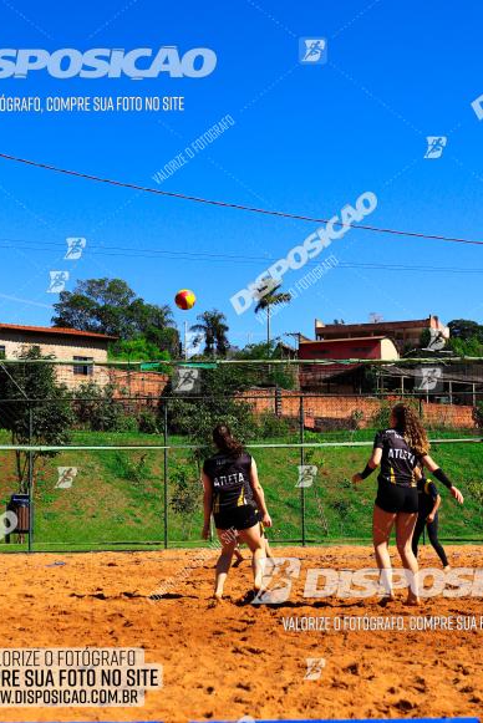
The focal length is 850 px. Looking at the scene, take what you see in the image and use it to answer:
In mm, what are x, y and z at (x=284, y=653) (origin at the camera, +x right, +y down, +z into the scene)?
(333, 2268, 6485)

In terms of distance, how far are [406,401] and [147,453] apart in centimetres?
790

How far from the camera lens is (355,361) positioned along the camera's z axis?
17.0 m

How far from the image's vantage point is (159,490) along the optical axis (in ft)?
79.2

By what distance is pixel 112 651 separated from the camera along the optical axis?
640cm

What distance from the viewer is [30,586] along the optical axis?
10.5 m

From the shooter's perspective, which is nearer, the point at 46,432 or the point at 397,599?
the point at 397,599

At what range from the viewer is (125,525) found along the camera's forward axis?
2205 centimetres

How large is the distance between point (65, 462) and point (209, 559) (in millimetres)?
11906

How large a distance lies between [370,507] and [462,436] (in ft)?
10.9

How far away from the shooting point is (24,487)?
21.6 metres

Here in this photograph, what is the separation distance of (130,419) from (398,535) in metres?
15.4

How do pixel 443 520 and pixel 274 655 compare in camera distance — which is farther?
pixel 443 520

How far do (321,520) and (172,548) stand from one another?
6.84 metres

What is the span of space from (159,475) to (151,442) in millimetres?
1131

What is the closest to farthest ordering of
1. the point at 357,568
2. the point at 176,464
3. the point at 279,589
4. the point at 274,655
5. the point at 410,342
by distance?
the point at 274,655 → the point at 279,589 → the point at 357,568 → the point at 176,464 → the point at 410,342

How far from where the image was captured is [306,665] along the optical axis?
611cm

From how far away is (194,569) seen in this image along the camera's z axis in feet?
39.7

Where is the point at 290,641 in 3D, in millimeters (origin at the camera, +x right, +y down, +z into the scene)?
(408, 2323, 6942)

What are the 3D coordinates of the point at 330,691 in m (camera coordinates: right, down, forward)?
(0.58, 2.15, 5.44)

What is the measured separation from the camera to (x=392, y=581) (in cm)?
1011

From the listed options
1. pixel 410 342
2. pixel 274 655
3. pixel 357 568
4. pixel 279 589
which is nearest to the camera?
pixel 274 655

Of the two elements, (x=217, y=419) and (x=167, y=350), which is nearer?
(x=217, y=419)
